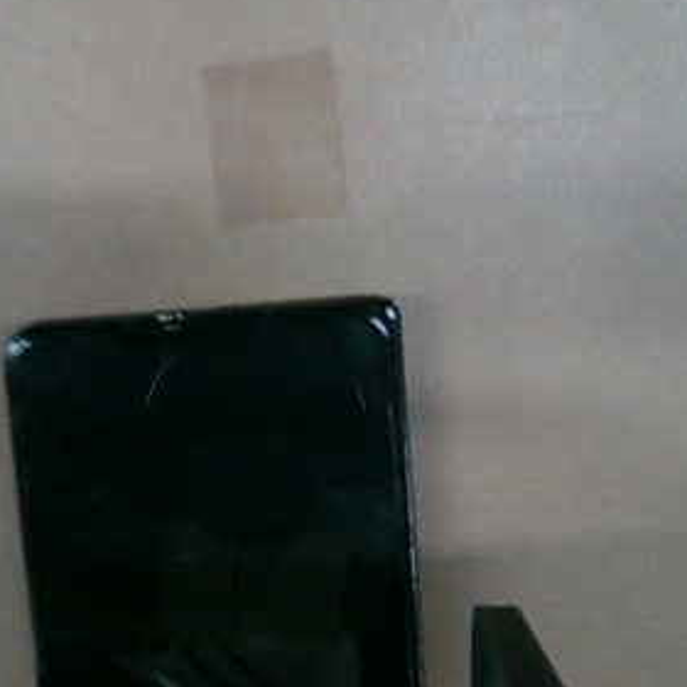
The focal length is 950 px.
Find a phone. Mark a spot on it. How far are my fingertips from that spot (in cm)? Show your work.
Where the fingertips would meet: at (195, 627), depth ≈ 16.4 cm
Phone: at (212, 460), depth ≈ 17.2 cm
Forward = object depth − fingertip depth = 17.2 − 16.4 = 0.8 cm
Right of the fingertips ≈ 0.3 cm
Down from the fingertips ≈ -2.8 cm
Distance = √(forward² + right² + down²) = √(0.8² + 0.3² + (-2.8)²) = 2.9 cm
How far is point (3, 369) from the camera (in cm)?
17.7
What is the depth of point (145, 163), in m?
0.173
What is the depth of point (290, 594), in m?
0.174
